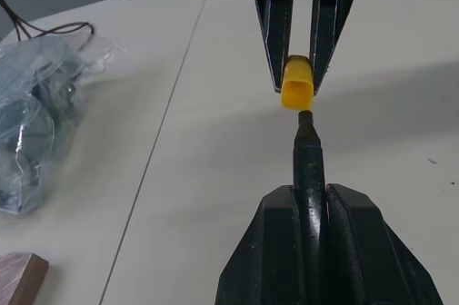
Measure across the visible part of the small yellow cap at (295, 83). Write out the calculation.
Actual span: about 1.0 cm
Opposite edges: (283, 83), (313, 83)
Span in the image = 313 - 283 = 30 px
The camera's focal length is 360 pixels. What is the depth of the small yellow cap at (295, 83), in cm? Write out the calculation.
Distance from the camera = focal length * actual span / span in the image = 360 * 1.0 / 30 = 12.0 cm
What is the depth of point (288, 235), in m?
0.070
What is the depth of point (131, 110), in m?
0.362
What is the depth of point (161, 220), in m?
0.258
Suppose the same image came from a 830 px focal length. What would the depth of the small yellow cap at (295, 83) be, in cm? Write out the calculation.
Distance from the camera = focal length * actual span / span in the image = 830 * 1.0 / 30 = 27.7 cm
